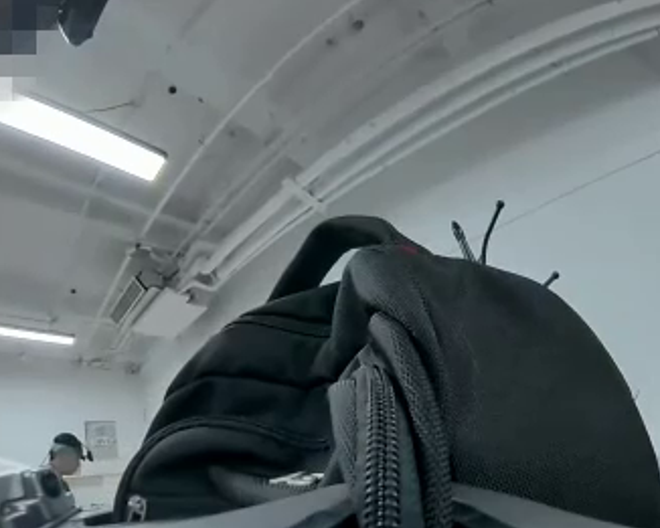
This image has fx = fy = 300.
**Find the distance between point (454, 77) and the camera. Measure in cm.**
149.3 centimetres from the camera.

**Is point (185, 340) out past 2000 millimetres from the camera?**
yes

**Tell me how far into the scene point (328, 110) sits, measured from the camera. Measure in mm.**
I'd estimate 2163 millimetres.

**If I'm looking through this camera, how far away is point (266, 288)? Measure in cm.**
I'd say 289.4 centimetres.

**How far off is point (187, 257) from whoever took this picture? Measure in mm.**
That's 2802 millimetres.

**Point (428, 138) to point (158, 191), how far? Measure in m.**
Looks like 2.363 metres.

